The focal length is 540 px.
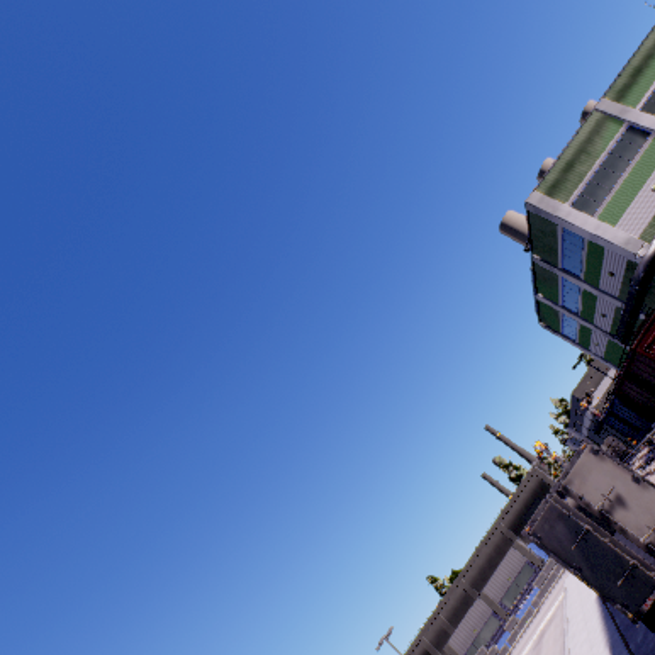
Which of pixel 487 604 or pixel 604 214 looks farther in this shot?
pixel 487 604

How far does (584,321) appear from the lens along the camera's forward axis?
44.8m

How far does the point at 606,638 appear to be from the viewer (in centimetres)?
1708

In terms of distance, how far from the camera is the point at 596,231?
1217 inches

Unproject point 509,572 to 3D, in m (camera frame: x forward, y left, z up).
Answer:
(72.03, -25.12, -32.72)

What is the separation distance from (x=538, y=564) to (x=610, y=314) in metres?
44.9

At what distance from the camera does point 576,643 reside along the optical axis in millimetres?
22125

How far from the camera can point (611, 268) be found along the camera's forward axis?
33.6 metres

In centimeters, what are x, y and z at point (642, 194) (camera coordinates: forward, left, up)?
(3069, -1931, 816)

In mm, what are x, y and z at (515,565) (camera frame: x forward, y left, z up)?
(72033, -25838, -31863)

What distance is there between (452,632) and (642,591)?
79774 mm

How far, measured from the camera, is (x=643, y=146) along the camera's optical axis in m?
31.5

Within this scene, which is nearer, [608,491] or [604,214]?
[608,491]

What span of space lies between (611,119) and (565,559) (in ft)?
102

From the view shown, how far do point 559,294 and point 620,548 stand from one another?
119 feet

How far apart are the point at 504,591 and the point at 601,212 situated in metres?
58.6

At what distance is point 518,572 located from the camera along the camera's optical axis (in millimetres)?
71589

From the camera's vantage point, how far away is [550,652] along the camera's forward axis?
30.7 metres

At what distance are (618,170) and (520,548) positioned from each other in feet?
187

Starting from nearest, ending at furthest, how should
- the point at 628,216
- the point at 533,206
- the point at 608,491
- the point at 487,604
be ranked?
the point at 608,491 → the point at 628,216 → the point at 533,206 → the point at 487,604

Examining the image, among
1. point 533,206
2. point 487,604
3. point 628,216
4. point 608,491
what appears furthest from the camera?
point 487,604

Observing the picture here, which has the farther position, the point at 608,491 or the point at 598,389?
the point at 598,389

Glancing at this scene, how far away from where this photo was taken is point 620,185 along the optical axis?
31.4 metres
